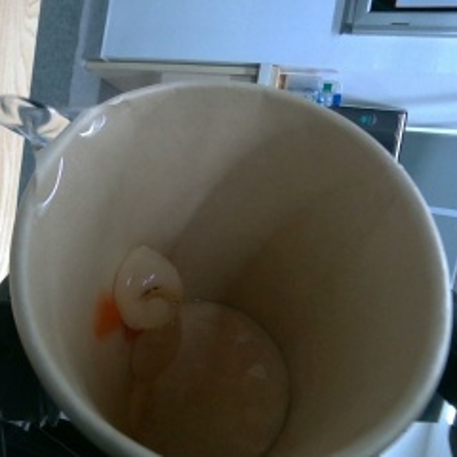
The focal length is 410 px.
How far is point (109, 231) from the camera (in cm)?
10.7
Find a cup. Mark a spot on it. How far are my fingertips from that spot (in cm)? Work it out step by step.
Where the fingertips would meet: at (202, 259), depth ≈ 11.2 cm
Cup: at (219, 174), depth ≈ 11.5 cm
Ahead = object depth − fingertip depth = 11.5 − 11.2 = 0.3 cm
Right of the fingertips ≈ 0.5 cm
Down from the fingertips ≈ -2.4 cm
Distance = √(ahead² + right² + down²) = √(0.3² + 0.5² + (-2.4)²) = 2.5 cm
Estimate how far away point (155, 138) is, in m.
0.098
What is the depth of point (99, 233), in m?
0.102
